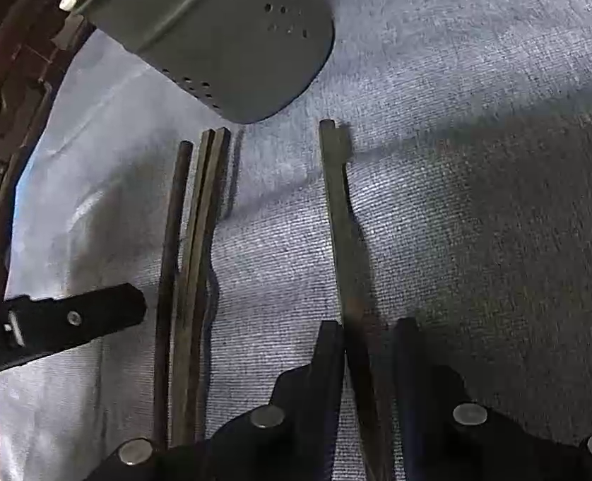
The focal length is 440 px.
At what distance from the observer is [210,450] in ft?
0.240

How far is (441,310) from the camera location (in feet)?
0.408

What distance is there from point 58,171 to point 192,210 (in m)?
0.275

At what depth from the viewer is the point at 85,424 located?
8.95 inches

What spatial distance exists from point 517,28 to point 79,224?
0.311 m

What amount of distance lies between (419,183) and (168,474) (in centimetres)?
11.6

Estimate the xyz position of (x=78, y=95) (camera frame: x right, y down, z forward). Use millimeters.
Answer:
(-255, -158, 432)

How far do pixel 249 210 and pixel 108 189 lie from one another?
0.154 metres

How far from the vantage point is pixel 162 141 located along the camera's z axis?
0.261 meters

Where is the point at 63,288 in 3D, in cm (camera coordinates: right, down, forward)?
(-17.7, 3.7, 29.3)

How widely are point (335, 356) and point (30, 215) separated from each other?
0.426 metres

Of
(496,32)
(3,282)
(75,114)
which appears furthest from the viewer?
(3,282)

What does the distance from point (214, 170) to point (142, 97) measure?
157 millimetres

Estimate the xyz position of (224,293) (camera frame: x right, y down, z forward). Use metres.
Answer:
(-0.031, 0.023, 0.184)

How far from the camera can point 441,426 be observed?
0.074m

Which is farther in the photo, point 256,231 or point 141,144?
point 141,144

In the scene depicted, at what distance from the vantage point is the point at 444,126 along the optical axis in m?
0.144

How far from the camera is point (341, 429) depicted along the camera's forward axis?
0.132 meters

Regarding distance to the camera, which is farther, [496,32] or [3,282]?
[3,282]

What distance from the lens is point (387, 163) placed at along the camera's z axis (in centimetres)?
15.2

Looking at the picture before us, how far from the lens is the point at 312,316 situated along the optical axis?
0.153 meters

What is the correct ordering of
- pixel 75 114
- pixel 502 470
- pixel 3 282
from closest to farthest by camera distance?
pixel 502 470, pixel 75 114, pixel 3 282

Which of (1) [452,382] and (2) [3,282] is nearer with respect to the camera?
(1) [452,382]
